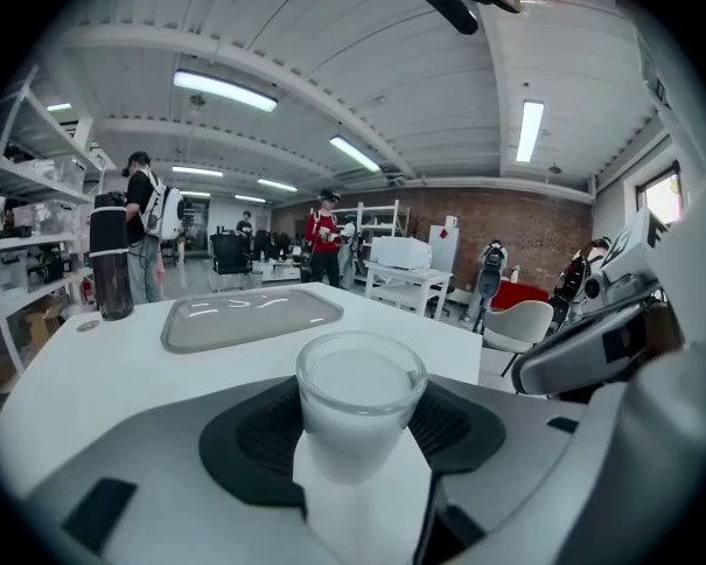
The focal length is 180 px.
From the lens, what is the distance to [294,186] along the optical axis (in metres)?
5.076

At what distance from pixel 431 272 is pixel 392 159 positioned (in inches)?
106.13

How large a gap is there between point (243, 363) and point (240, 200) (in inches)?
279.16

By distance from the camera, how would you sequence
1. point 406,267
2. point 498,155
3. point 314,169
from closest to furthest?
point 406,267
point 498,155
point 314,169

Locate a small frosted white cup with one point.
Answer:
[360, 398]

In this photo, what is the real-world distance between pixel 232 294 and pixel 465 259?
12.868 feet

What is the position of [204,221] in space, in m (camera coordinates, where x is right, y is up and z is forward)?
(-5.055, 2.110, 4.836)

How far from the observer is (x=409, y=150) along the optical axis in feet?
9.111

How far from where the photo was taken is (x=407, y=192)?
3.878 m

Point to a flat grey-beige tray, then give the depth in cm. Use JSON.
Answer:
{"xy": [258, 319], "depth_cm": 33.3}

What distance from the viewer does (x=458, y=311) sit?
310.9cm

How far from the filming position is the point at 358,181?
4.113m

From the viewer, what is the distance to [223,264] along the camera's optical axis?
2.334 m

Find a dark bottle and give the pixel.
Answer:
(110, 258)

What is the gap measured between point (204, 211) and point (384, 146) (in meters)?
5.971

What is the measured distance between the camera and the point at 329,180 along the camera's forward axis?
4.613 metres

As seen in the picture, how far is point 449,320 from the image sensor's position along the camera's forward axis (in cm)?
261.9

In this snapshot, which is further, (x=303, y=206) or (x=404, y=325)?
(x=303, y=206)

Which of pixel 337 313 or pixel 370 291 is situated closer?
pixel 337 313

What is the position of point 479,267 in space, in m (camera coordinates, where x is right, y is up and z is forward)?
(2.541, 0.303, 3.113)
